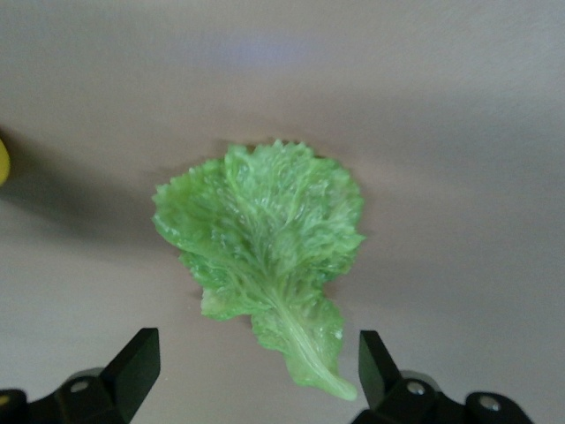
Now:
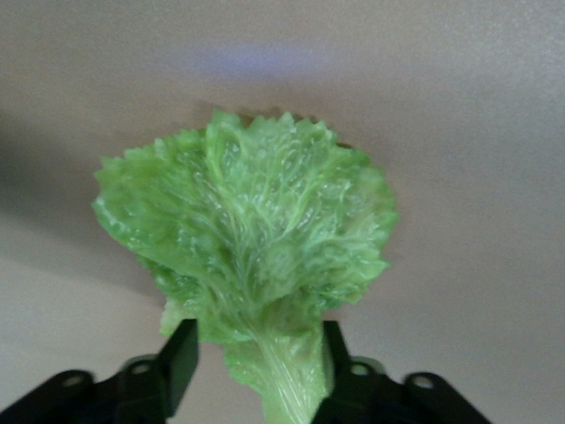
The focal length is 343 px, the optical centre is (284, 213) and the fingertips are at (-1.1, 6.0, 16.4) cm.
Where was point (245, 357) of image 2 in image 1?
[269, 324]
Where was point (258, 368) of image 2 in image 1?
[279, 332]
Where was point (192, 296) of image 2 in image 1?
[222, 284]
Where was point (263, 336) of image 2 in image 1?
[280, 303]
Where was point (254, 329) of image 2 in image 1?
[273, 298]
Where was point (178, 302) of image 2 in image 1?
[212, 290]
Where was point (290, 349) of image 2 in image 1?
[302, 313]
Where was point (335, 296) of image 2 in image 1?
[330, 269]
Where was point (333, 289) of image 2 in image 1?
[328, 264]
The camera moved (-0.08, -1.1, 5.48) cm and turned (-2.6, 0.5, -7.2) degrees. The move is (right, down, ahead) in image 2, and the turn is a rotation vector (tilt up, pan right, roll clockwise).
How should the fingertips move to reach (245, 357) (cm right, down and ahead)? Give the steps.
Match in image 1: (269, 324)
Lens distortion: small
Without the rotation = (269, 324) rotated by (2.6, -0.5, 7.2) degrees = (254, 304)
Shift in y = 304 - 357 = -53 px
Pixels from centre = 304 - 213 = 91 px
Depth = (focal length · move down - pixels from centre · move ahead) / shift = (343 · (-1.1) - 91 · 5.48) / (-53) = (-377.3 - 498.68) / (-53) = -875.98 / (-53) = 16.5 cm
Right of the camera = (x - centre x) · depth / focal length = (245 - 284) · 16.5 / 343 = -1.9 cm
Down from the camera = (y - centre y) · depth / focal length = (357 - 213) · 16.5 / 343 = 6.9 cm
Offset = (right, down, depth) - fingertips = (-1.9, 6.9, 16.5) - (-1.1, 6.0, 16.4) = (-0.8, 0.9, 0.1) cm
Between the fingers? yes
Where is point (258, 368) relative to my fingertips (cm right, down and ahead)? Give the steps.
Match in image 1: (279, 332)
Lens distortion: small
Without the rotation = (279, 332) rotated by (2.6, -0.5, 7.2) degrees = (262, 313)
Shift in y = 313 - 368 = -55 px
Pixels from centre = 313 - 213 = 100 px
Depth = (focal length · move down - pixels from centre · move ahead) / shift = (343 · (-1.1) - 100 · 5.48) / (-55) = (-377.3 - 548) / (-55) = -925.3 / (-55) = 16.8 cm
Right of the camera = (x - centre x) · depth / focal length = (258 - 284) · 16.8 / 343 = -1.3 cm
Down from the camera = (y - centre y) · depth / focal length = (368 - 213) · 16.8 / 343 = 7.6 cm
Offset = (right, down, depth) - fingertips = (-1.3, 7.6, 16.8) - (-1.1, 6.0, 16.4) = (-0.2, 1.6, 0.4) cm
Between the fingers? maybe
